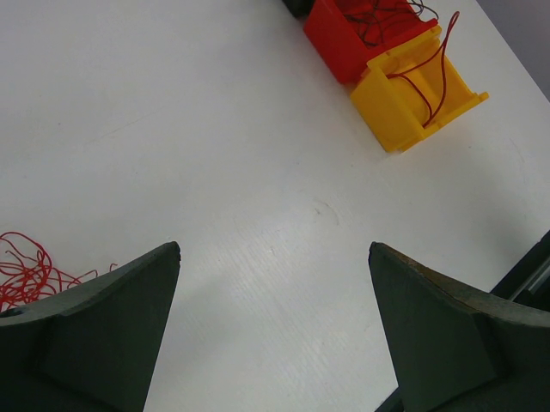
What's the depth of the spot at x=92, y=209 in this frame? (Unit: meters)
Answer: 0.360 m
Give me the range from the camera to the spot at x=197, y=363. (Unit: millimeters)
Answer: 355 mm
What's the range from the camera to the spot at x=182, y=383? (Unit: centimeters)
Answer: 34.7 cm
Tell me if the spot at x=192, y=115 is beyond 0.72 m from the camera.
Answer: nope
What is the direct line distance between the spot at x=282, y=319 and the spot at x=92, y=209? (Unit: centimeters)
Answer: 24.2 cm
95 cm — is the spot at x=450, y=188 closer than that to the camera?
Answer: yep
